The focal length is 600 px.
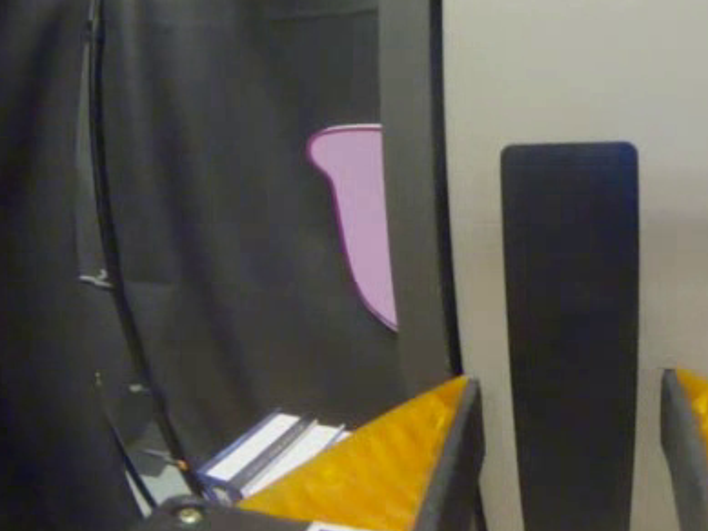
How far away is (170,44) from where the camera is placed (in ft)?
2.351

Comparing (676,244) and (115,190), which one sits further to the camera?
(115,190)

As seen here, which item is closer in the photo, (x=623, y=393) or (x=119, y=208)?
(x=623, y=393)

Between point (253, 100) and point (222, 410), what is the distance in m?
0.480

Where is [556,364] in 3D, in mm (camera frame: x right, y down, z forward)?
(49, 30, 143)

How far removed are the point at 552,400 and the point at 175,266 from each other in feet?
2.306

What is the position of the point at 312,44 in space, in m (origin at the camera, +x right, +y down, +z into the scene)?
(-0.061, -0.281, 0.645)

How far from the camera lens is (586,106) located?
133 millimetres

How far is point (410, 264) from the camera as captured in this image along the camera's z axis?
0.161m

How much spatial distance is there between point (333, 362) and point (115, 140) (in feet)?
1.427

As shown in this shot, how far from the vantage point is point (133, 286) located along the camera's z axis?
810mm

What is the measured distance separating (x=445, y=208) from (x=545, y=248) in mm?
29

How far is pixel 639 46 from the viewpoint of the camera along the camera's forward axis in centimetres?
12.4

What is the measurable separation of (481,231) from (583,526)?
10.7 cm

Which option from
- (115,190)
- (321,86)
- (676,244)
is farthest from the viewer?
(115,190)

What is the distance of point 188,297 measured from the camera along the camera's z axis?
2.600 feet

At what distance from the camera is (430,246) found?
0.156 meters

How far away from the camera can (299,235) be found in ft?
2.339

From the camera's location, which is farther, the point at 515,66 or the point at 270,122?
the point at 270,122

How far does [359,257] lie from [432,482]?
0.580 m

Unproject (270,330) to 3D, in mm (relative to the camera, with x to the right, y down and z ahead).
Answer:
(-111, 96, 766)

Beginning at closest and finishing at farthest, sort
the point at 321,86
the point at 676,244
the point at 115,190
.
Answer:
1. the point at 676,244
2. the point at 321,86
3. the point at 115,190

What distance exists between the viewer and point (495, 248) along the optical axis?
150 millimetres
